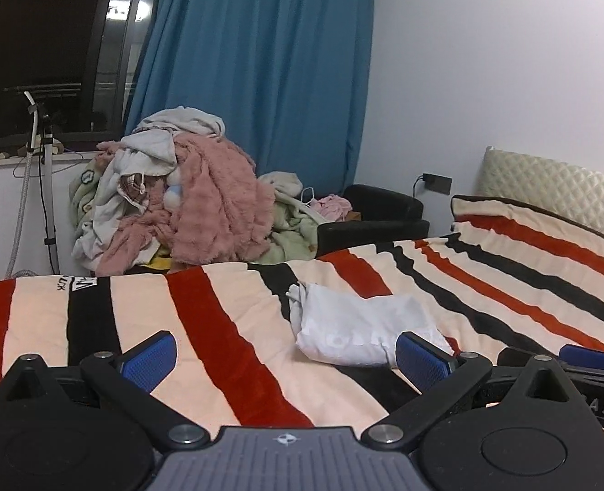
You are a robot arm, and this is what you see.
From the camera's viewpoint, the farther of point (24, 147) and point (338, 45) is point (338, 45).
Point (238, 386) sits 0.48 m from the camera.
The range from the camera to point (124, 63) is 1.49 m.
Between point (458, 218) and point (133, 200), the object deeper in the scene is point (458, 218).
Point (420, 218) lies at roughly 1.88 m from the camera.
distance from point (124, 63) to point (420, 218) is roughly 1.87 m
The 3D distance between point (238, 386) and point (458, 218) comes to 1.25 m.
